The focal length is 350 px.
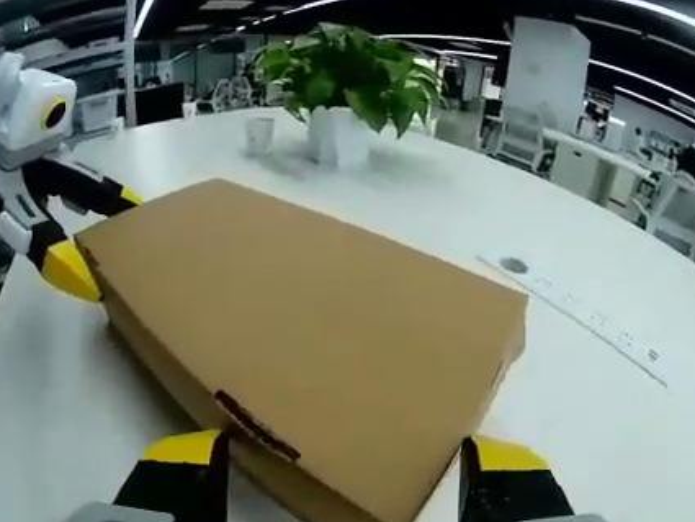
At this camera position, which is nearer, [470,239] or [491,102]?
[470,239]

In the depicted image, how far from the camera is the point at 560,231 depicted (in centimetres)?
53.2

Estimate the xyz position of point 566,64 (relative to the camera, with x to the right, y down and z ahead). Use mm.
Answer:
(3369, -3070, 3910)

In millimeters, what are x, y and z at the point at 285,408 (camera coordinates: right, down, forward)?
(-21, 49, 107)

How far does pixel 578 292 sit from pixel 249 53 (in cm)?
700.4

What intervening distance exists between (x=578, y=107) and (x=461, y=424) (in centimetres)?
586.5

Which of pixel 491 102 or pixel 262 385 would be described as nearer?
pixel 262 385

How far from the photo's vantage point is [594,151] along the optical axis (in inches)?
91.45

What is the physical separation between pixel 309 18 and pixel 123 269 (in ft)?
23.050

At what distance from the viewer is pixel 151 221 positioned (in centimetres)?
22.2

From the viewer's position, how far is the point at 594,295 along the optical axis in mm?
361

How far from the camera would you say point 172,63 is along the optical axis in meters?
5.196

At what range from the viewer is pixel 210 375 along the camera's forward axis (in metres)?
0.117

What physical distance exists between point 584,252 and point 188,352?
0.570m

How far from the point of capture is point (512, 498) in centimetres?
6.2

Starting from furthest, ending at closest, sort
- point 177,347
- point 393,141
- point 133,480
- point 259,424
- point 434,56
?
1. point 434,56
2. point 393,141
3. point 177,347
4. point 259,424
5. point 133,480

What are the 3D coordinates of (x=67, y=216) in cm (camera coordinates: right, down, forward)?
(-48.0, -8.3, 44.9)

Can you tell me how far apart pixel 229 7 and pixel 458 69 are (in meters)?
4.221

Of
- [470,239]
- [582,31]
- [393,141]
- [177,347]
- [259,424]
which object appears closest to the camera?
[259,424]

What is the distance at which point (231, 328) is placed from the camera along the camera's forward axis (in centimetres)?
13.8

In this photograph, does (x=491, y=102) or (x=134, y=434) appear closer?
(x=134, y=434)

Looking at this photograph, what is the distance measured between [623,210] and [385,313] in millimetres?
3311

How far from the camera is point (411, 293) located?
166 millimetres
